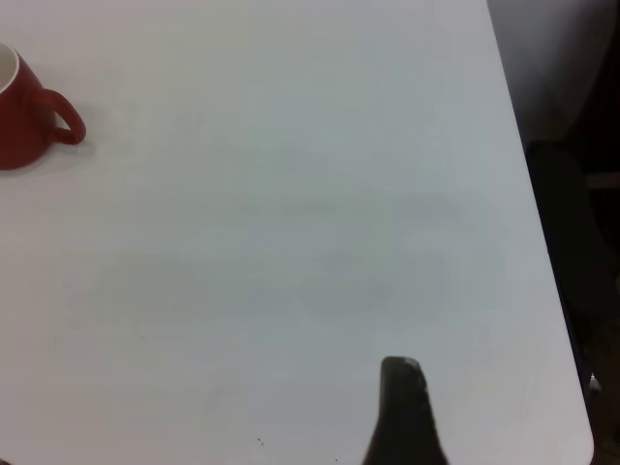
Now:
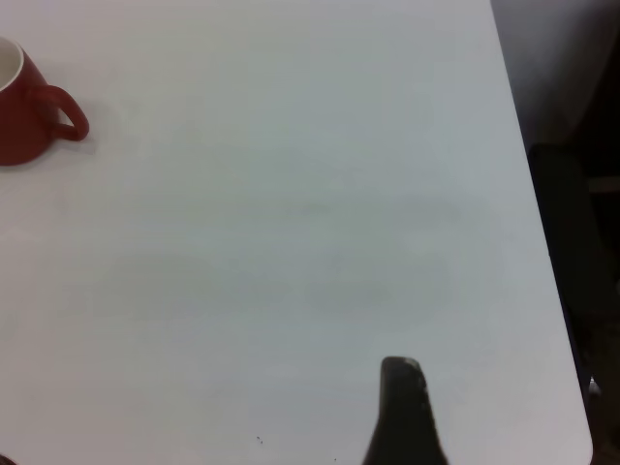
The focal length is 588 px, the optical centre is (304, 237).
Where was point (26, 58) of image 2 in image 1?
[22, 63]
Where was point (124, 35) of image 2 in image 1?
[120, 38]
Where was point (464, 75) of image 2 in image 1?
[460, 73]
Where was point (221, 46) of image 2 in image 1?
[217, 48]
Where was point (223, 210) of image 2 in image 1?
[221, 212]
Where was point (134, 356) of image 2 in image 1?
[133, 359]
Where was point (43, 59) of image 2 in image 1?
[39, 63]
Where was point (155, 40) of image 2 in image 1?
[151, 42]
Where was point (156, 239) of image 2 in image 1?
[154, 242]
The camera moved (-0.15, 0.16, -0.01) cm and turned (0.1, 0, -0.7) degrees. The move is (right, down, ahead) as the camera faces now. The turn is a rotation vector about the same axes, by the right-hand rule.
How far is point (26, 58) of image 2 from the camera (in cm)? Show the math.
In image 1: (22, 63)
Lens distortion: small
Corrected for the turn = (22, 63) rotated by (-0.1, 0, 0.7) degrees = (24, 61)
Disparity in y = 61 - 58 = 3 px, too small to triangulate
Depth ≈ 48.6 cm
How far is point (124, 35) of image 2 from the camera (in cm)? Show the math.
In image 1: (120, 38)
Lens distortion: small
Corrected for the turn = (120, 38) rotated by (-0.1, 0, 0.7) degrees = (123, 37)
Disparity in y = 37 - 35 = 2 px, too small to triangulate
Depth ≈ 62.6 cm
